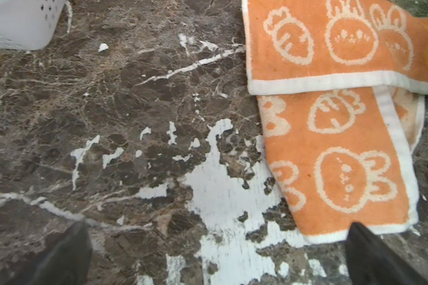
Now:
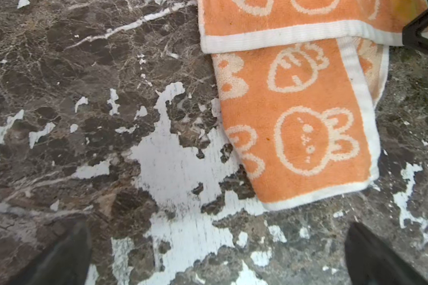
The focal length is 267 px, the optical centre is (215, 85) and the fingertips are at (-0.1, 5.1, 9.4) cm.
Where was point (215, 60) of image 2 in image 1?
[260, 101]
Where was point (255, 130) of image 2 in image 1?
[297, 166]
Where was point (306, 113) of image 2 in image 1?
[344, 153]
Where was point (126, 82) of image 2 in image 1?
[183, 117]
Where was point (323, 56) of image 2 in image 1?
[360, 102]
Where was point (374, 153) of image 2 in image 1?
[412, 197]
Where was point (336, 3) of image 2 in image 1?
[371, 55]
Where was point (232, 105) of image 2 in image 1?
[275, 142]
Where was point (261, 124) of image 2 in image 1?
[302, 161]
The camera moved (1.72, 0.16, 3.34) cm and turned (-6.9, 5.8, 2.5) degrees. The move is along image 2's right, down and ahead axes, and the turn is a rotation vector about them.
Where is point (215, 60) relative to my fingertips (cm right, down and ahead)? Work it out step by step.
Match in image 1: (260, 101)
Lens distortion: small
Without the rotation = (260, 101) rotated by (6.9, -5.8, -2.5) degrees = (233, 67)
Parallax in x = 233 − 215 = 18 px
Pixels from centre = 233 − 215 = 18 px
Depth = (focal length × move right − pixels from centre × move ahead) / parallax = (267 × 1.72 − 18 × 3.34) / 18 = (459.24 − 60.12) / 18 = 399.12 / 18 = 22.2 cm
Right of the camera = (x − centre x) × depth / focal length = (215 − 215) × 22.2 / 267 = 0.0 cm
Down from the camera = (y − centre y) × depth / focal length = (60 − 85) × 22.2 / 267 = -2.1 cm
From the fingertips = (right, down, depth) − fingertips = (0.0, -2.1, 22.2) − (-0.1, 5.1, 9.4) = (0.1, -7.2, 12.8) cm
If I closed now, would that point be between the fingertips? no
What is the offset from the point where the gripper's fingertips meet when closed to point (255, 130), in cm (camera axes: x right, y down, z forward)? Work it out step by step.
Match in image 1: (297, 166)
Lens distortion: small, but non-square pixels can throw off triangulation
Depth ≈ 20.1 cm
Right of the camera ≈ 3.0 cm
Down from the camera ≈ 3.1 cm
From the fingertips = (right, down, depth) − fingertips = (3.0, 3.1, 20.1) − (-0.1, 5.1, 9.4) = (3.1, -2.0, 10.7) cm
If I closed now, would that point be between the fingertips? no
